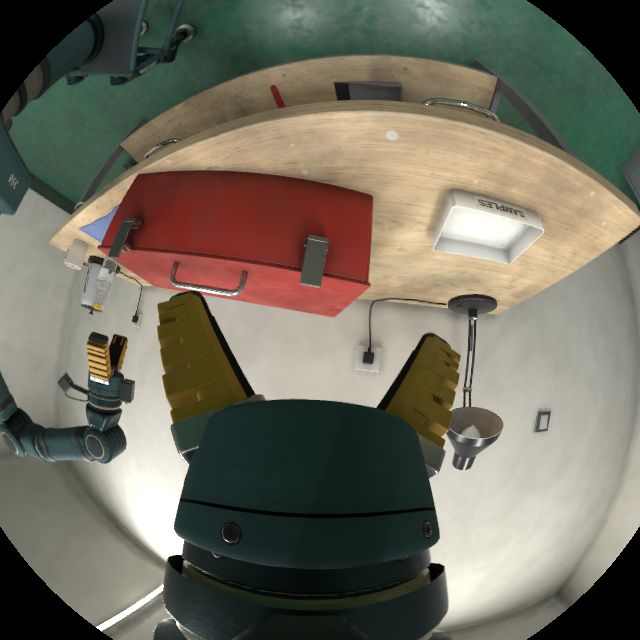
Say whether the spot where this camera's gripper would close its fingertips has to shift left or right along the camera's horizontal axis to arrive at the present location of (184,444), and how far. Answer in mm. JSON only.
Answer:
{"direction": "left", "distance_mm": 29}

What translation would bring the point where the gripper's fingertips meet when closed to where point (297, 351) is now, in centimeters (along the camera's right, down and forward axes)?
(-7.6, 10.3, 68.7)

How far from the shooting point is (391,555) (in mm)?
21

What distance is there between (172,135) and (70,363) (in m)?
2.14

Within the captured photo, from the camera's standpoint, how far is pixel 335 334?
792 mm

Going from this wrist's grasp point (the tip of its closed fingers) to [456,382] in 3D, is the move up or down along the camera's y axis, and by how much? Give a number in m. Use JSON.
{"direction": "down", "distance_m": 0.018}

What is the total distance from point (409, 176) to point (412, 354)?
0.842 feet

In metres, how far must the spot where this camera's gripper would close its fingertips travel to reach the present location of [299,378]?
0.70

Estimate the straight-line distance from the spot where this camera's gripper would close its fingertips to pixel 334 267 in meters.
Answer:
0.16

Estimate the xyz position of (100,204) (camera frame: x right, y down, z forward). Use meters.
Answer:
(-0.506, -0.266, 0.305)

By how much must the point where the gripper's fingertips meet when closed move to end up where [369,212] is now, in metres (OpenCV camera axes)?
(0.070, -0.154, 0.164)

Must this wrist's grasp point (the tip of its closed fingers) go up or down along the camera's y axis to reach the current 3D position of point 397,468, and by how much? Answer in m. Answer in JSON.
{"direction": "down", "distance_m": 0.020}

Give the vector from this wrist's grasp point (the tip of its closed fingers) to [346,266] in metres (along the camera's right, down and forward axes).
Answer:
(0.034, -0.071, 0.144)

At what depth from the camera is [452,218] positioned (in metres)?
0.29

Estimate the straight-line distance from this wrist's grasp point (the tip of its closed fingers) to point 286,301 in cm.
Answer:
27.6

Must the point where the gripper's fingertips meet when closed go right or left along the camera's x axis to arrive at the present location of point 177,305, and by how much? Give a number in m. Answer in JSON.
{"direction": "left", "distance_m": 0.059}

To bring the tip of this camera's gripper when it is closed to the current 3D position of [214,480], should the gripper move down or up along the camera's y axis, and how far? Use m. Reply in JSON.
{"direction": "down", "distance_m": 0.021}

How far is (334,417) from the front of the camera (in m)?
0.04

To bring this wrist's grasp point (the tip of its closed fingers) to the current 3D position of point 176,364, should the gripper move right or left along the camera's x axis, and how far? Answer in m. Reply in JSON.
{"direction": "left", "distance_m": 0.043}

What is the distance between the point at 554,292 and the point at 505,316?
356 millimetres
